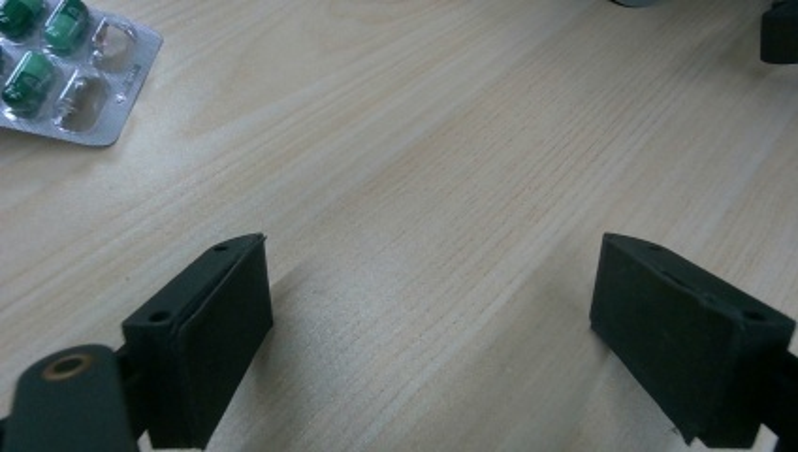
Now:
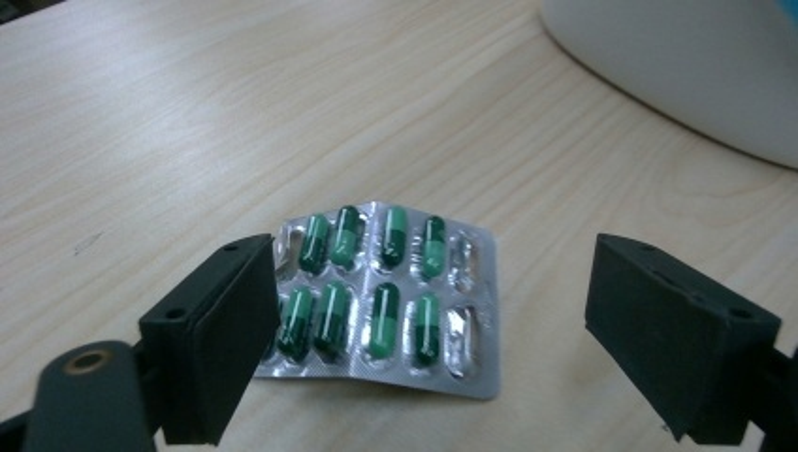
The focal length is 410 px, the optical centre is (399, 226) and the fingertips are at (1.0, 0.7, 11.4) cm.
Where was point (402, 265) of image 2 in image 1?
[33, 37]
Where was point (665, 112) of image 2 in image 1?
out of view
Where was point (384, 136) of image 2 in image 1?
out of view
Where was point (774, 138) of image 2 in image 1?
out of view
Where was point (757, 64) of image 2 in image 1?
out of view
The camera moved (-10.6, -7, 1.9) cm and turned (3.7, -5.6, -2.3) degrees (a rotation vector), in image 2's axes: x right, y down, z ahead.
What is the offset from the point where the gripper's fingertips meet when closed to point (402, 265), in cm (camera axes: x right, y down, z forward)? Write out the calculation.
Same point in image 1: (33, 37)
Lens distortion: small
With the camera's turn undone = (33, 37) rotated by (-3.7, 5.6, 2.3) degrees = (114, 69)
Disparity in x = 114 - 402 = -288 px
Pixels from centre = 114 - 399 = -285 px
Depth = (focal length * move right - pixels from centre * move ahead) / disparity = (410 * (-10.6) - (-285) * 1.9) / (-288) = (-4346 - (-541.5)) / (-288) = -3804.5 / (-288) = 13.2 cm
Right of the camera = (x - centre x) * depth / focal length = (402 - 399) * 13.2 / 410 = 0.1 cm
Down from the camera = (y - centre y) * depth / focal length = (265 - 226) * 13.2 / 410 = 1.3 cm
From the fingertips = (right, down, depth) - fingertips = (0.1, 1.3, 13.2) - (1.0, 0.7, 11.4) = (-0.9, 0.6, 1.8) cm
Between the fingers? no
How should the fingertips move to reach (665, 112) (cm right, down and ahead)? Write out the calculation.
Same point in image 1: out of view, so can't triangulate
Depth by eye ≈ 17.3 cm
Right of the camera ≈ 11.4 cm
Down from the camera ≈ -4.9 cm
From the fingertips = (right, down, depth) - fingertips = (11.4, -4.9, 17.3) - (1.0, 0.7, 11.4) = (10.4, -5.6, 5.9) cm
Between the fingers? no
